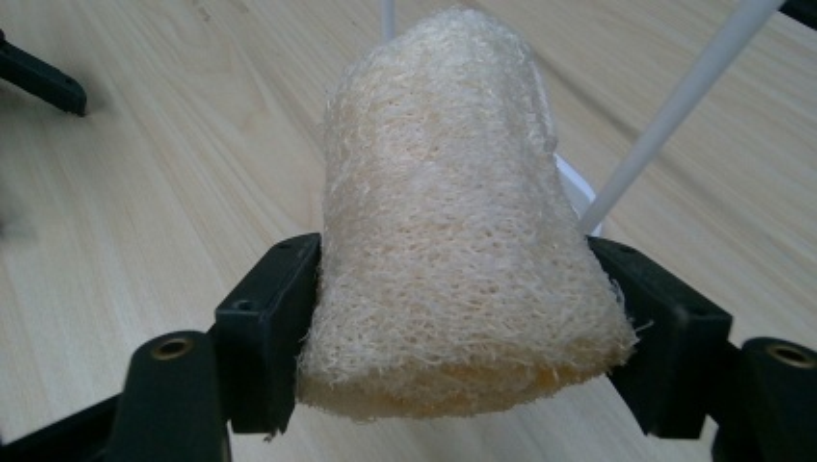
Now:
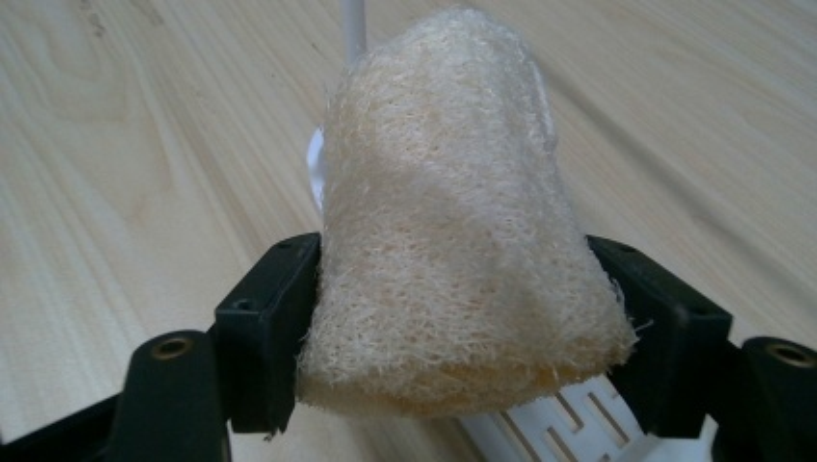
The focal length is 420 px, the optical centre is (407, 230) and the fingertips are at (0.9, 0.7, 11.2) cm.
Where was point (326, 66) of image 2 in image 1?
[363, 36]
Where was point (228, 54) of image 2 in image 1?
[295, 30]
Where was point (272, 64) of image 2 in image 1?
[325, 35]
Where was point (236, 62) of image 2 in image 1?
[300, 34]
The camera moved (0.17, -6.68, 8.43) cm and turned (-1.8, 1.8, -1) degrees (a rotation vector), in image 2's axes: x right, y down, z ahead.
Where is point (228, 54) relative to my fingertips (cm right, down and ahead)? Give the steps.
Match in image 1: (295, 30)
Lens distortion: small
Without the rotation = (295, 30) rotated by (1.8, -1.8, 1) degrees = (283, 10)
Shift in x = 283 - 228 = 55 px
Pixels from centre = 283 - 407 = -124 px
Depth = (focal length * move right - pixels from centre * move ahead) / shift = (420 * 0.17 - (-124) * 8.43) / 55 = (71.4 - (-1045.32)) / 55 = 1116.72 / 55 = 20.3 cm
Right of the camera = (x - centre x) * depth / focal length = (228 - 407) * 20.3 / 420 = -8.7 cm
Down from the camera = (y - centre y) * depth / focal length = (54 - 230) * 20.3 / 420 = -8.5 cm
From the fingertips = (right, down, depth) - fingertips = (-8.7, -8.5, 20.3) - (0.9, 0.7, 11.2) = (-9.6, -9.2, 9.1) cm
Is that point where the fingertips would close? no
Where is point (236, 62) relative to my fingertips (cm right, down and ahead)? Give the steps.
Match in image 1: (300, 34)
Lens distortion: small
Without the rotation = (300, 34) rotated by (1.8, -1.8, 1) degrees = (288, 14)
Shift in x = 288 - 236 = 52 px
Pixels from centre = 288 - 407 = -119 px
Depth = (focal length * move right - pixels from centre * move ahead) / shift = (420 * 0.17 - (-119) * 8.43) / 52 = (71.4 - (-1003.17)) / 52 = 1074.57 / 52 = 20.7 cm
Right of the camera = (x - centre x) * depth / focal length = (236 - 407) * 20.7 / 420 = -8.4 cm
Down from the camera = (y - centre y) * depth / focal length = (62 - 230) * 20.7 / 420 = -8.3 cm
From the fingertips = (right, down, depth) - fingertips = (-8.4, -8.3, 20.7) - (0.9, 0.7, 11.2) = (-9.3, -9.0, 9.5) cm
Is that point where the fingertips would close? no
